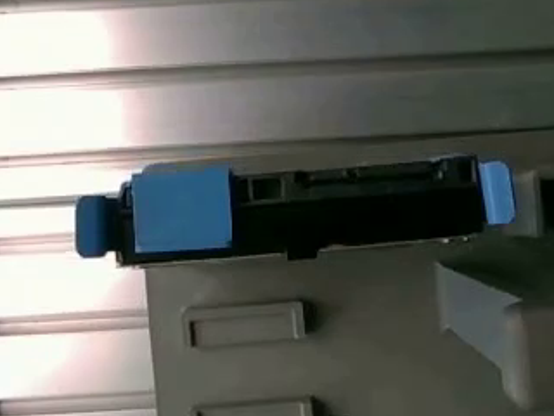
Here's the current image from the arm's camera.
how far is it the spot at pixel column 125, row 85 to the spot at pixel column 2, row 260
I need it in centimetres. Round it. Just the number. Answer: 11
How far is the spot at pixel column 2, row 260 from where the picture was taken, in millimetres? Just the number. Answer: 347
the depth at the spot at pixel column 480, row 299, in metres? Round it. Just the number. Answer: 0.25
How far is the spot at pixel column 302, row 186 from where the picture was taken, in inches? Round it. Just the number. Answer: 7
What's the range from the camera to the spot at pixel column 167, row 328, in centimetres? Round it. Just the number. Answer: 34
